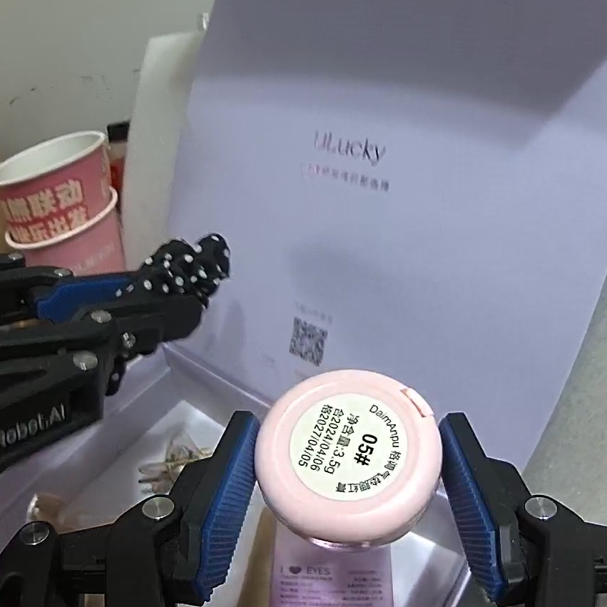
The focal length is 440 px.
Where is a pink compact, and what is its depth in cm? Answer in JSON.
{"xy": [349, 448], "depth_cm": 10.3}
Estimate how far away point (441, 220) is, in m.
0.165
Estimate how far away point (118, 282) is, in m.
0.156
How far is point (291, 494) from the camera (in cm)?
9.6
